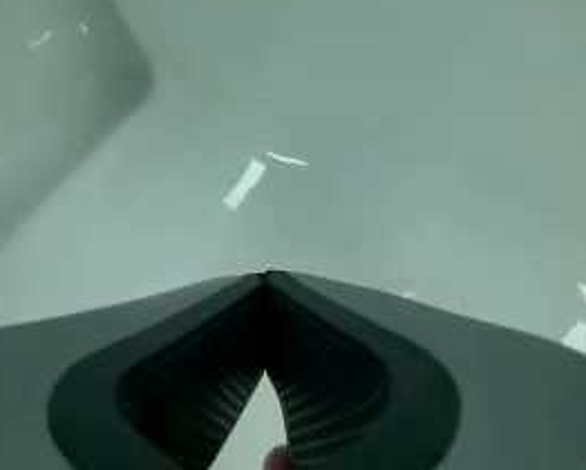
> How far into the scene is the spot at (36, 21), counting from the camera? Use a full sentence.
Looking through the camera, the spot at (36, 21) is about 36.2 centimetres away.
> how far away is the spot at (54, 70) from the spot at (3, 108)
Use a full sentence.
The spot at (3, 108) and the spot at (54, 70) sit about 10.1 centimetres from each other.
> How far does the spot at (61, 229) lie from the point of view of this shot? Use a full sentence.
The camera is separated from the spot at (61, 229) by 44.7 centimetres.
